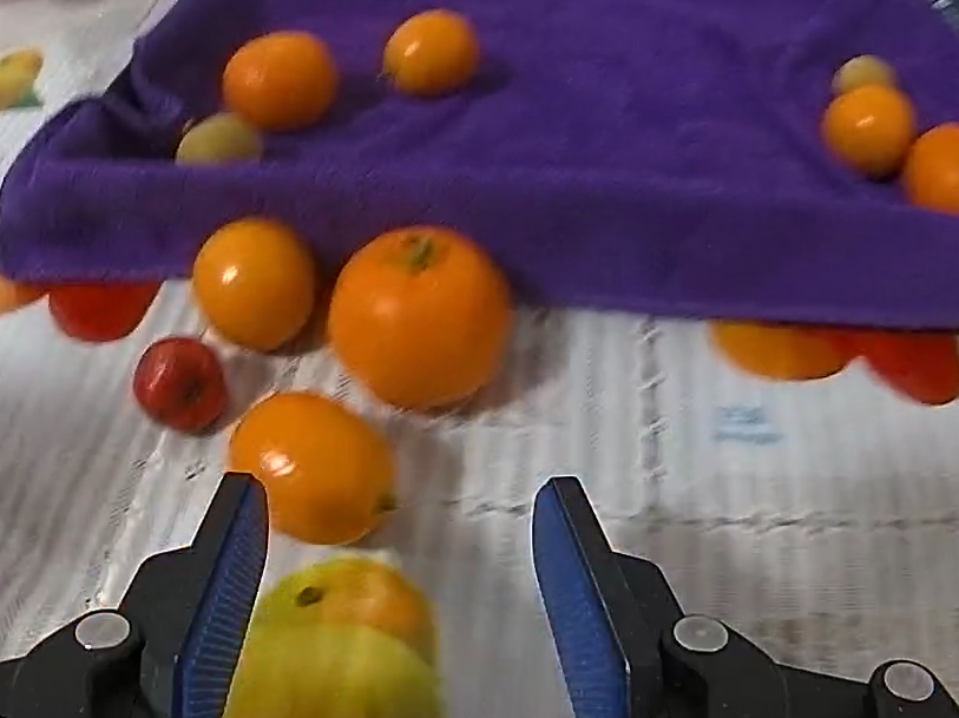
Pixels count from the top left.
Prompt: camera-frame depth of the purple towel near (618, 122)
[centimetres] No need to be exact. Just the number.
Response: 24

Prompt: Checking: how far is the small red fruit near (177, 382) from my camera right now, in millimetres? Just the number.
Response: 171

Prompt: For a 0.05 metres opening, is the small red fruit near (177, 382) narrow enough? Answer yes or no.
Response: yes

